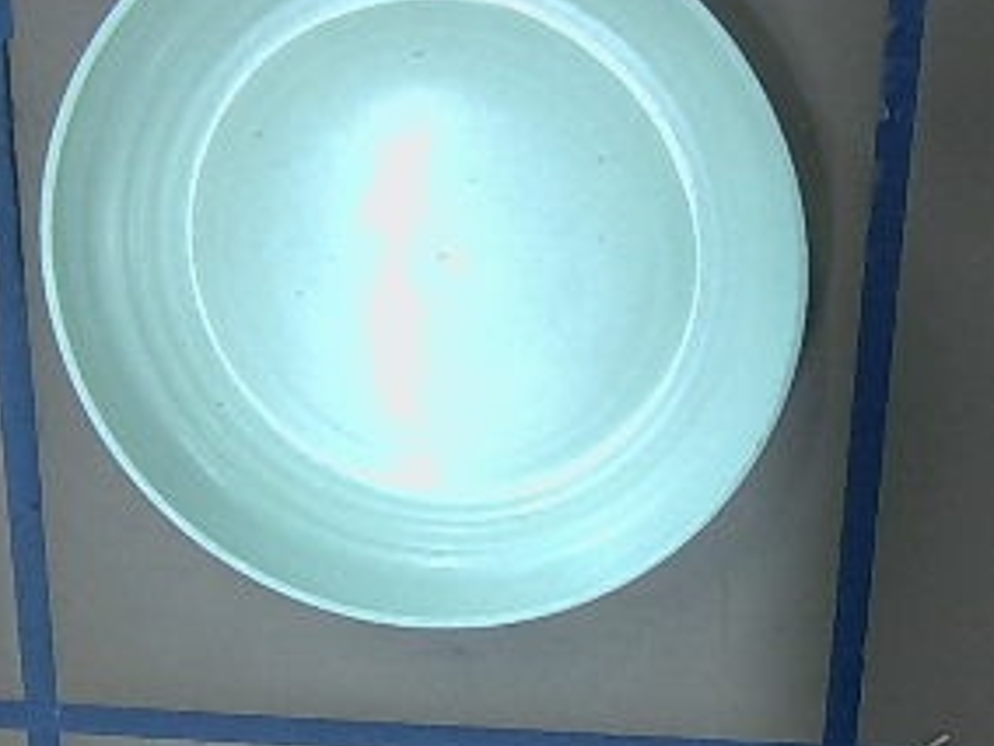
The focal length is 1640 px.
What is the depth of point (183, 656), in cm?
47.9
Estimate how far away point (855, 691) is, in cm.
48.2
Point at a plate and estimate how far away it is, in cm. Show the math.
Position in the image: (425, 218)
Edge pixels: (43, 248), (803, 248)
Apparent span = 803 − 43 = 760 px
True span ≈ 19.3 cm
Depth = focal length × true span ÷ apparent span = 1640 × 19.3 ÷ 760 = 41.6 cm
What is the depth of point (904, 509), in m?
0.464
